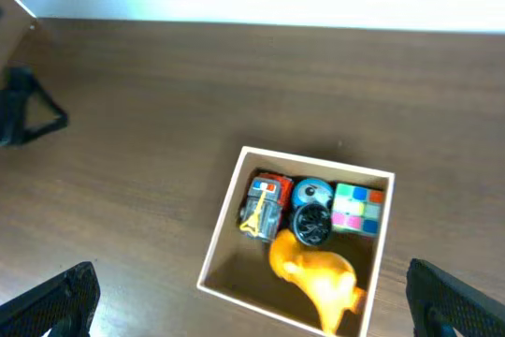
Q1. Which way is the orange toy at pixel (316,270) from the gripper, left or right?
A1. For the orange toy at pixel (316,270), it's right.

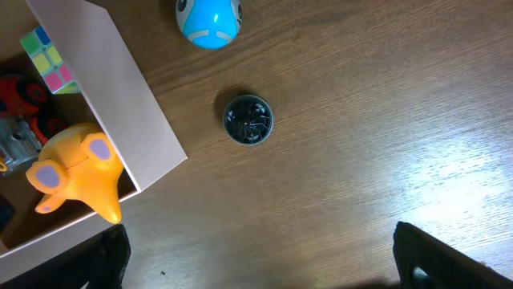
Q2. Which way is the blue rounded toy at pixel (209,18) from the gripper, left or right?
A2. For the blue rounded toy at pixel (209,18), it's left.

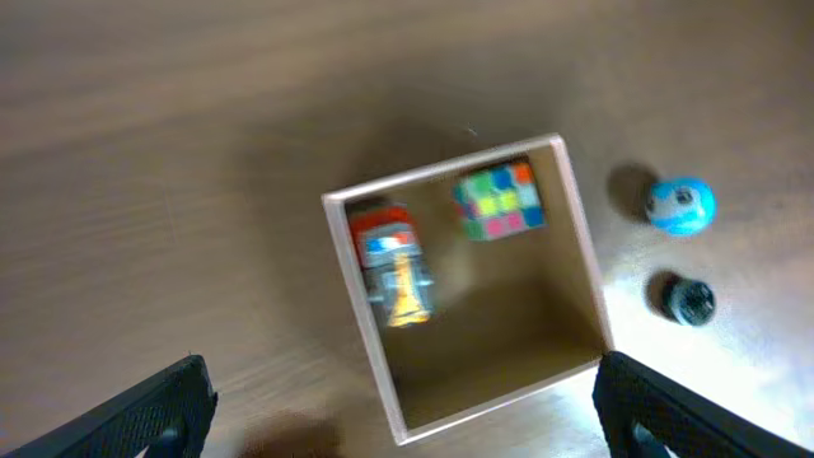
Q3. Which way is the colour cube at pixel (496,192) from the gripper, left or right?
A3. For the colour cube at pixel (496,192), it's right.

